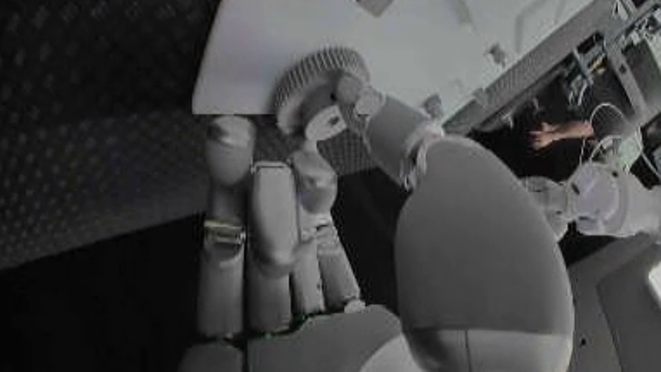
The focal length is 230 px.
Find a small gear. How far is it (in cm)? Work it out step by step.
Position in the image: (303, 89)
Edge pixels: (276, 116), (356, 52)
Apparent size = sqrt((356 - 276)**2 + (116 - 52)**2) = 102 px
True size ~ 5.2 cm
Depth = focal length * true size / apparent size = 230 * 5.2 / 102 = 11.7 cm
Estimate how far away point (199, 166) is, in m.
0.140
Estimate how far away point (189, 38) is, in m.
0.070
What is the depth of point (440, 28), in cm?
14.4
